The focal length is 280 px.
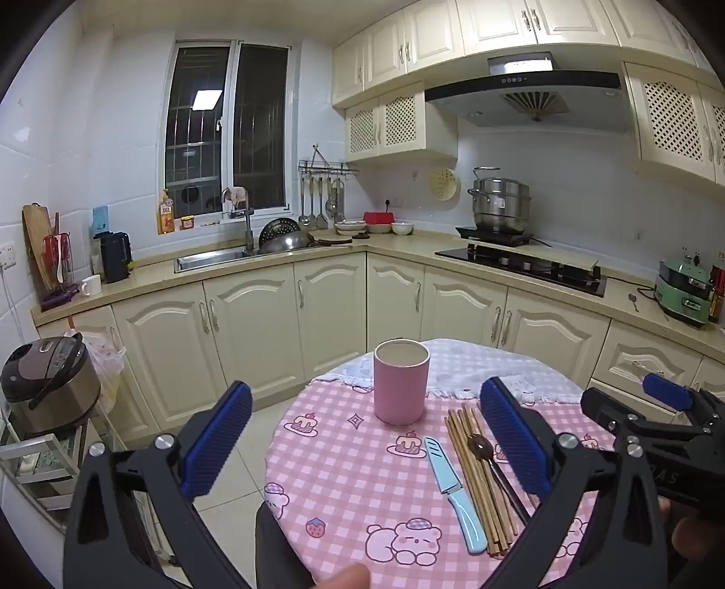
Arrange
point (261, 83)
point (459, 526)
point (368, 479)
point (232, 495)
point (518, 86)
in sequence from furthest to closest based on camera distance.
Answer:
point (261, 83), point (232, 495), point (518, 86), point (368, 479), point (459, 526)

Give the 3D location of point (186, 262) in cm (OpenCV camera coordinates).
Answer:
(-95.2, -21.9, 125.3)

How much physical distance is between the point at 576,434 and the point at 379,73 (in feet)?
6.033

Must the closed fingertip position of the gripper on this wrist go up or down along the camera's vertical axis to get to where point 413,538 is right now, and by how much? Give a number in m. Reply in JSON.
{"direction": "down", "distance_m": 0.216}

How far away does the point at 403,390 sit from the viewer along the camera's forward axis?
373 mm

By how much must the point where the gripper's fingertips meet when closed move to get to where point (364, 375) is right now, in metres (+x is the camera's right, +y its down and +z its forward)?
(-0.001, 0.102, 0.386)

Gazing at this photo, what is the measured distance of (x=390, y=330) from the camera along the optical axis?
58.98 inches

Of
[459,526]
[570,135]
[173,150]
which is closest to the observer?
[459,526]

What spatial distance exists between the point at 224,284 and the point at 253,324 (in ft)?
0.777

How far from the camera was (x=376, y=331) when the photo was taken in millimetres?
1601

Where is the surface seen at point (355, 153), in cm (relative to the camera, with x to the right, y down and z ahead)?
(-7.2, -105.4, 176.5)

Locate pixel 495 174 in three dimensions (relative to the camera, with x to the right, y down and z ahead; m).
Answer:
(0.624, -0.620, 1.136)

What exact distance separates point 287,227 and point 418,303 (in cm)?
83.5

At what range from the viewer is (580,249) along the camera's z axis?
1.076 metres

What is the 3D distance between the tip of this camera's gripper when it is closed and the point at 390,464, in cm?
26.4

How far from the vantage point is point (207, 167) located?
4.542 ft

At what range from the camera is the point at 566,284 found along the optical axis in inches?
32.05

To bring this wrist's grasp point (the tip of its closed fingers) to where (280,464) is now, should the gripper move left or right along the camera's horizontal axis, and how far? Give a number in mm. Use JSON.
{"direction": "left", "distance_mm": 113}

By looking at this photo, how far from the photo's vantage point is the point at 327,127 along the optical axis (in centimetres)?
170.4

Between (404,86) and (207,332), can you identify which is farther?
(404,86)

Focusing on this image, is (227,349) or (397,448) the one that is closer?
(397,448)

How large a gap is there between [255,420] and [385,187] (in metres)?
1.839

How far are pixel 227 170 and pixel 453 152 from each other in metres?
1.410

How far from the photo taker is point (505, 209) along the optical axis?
3.463ft

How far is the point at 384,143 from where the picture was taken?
1.538 meters

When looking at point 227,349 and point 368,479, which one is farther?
point 227,349

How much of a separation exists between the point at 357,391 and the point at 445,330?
2.669 ft
